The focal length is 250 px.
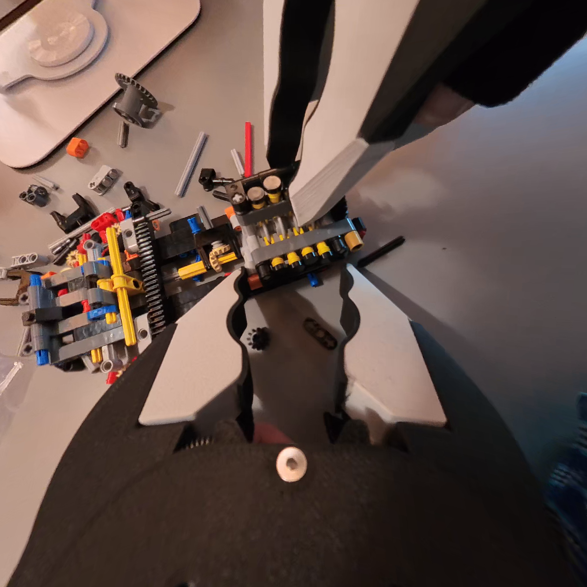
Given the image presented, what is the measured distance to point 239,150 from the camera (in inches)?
7.25

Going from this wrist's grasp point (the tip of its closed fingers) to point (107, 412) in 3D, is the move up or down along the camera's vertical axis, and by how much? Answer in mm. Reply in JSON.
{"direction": "down", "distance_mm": 46}

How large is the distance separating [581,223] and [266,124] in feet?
0.604

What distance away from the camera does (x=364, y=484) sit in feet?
0.152

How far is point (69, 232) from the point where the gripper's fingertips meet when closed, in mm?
169

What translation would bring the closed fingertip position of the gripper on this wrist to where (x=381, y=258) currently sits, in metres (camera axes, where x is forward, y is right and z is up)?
(0.000, 0.054, 0.006)

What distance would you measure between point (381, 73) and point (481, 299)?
13.3 centimetres

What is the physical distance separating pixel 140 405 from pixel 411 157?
197mm

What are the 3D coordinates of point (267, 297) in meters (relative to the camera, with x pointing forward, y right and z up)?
(0.155, -0.016, -0.002)

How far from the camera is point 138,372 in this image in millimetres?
72

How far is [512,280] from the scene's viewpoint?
0.457 ft

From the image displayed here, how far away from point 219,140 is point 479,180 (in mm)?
183

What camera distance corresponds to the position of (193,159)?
0.182 m

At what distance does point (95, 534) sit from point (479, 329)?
16.6cm

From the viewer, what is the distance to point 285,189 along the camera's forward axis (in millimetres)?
115

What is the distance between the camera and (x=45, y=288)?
152mm

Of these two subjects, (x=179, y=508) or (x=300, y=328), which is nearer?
(x=179, y=508)

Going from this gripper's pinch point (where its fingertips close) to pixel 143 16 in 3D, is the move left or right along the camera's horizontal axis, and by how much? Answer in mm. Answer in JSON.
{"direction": "left", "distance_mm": 139}

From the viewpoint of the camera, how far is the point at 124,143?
198mm

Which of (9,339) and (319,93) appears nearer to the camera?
(319,93)

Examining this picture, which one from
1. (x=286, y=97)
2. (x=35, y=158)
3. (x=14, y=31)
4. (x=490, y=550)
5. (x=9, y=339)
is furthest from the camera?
(x=14, y=31)

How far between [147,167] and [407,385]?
226mm

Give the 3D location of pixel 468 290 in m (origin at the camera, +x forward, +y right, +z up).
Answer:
(0.141, 0.100, 0.002)

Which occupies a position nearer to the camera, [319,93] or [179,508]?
[179,508]

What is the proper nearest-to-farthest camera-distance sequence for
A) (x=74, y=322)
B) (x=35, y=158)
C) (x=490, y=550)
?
1. (x=490, y=550)
2. (x=74, y=322)
3. (x=35, y=158)

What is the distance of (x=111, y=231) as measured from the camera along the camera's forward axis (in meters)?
0.150

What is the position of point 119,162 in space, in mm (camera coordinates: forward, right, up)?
(195, -137, 104)
